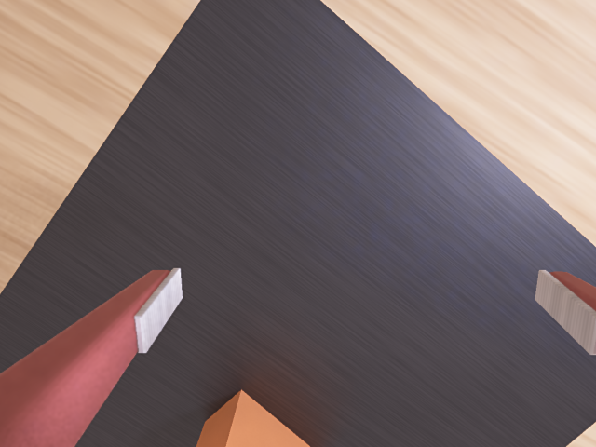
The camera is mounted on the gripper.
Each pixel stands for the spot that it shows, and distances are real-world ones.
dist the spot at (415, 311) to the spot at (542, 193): 104 mm.
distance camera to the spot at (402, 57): 261 mm.
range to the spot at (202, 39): 264 mm.
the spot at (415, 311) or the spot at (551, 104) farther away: The spot at (415, 311).
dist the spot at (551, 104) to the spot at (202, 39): 195 mm.
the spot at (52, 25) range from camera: 268 mm.
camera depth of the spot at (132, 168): 288 mm.
